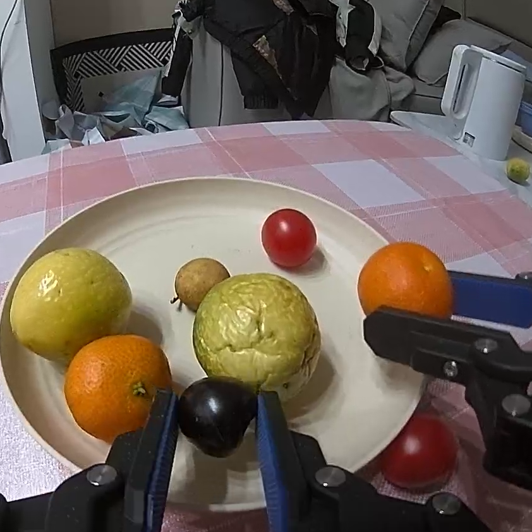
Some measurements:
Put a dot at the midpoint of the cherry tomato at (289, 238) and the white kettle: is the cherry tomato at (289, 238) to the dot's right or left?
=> Left
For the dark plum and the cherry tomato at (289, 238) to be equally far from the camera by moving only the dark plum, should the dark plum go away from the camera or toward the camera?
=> Away from the camera
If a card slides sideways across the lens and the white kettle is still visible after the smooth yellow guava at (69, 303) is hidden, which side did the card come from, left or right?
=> Left
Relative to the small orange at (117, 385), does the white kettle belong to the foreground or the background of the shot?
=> The background
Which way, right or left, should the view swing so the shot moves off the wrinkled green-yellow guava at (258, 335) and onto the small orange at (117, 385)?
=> Left
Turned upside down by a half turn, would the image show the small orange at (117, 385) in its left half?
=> No
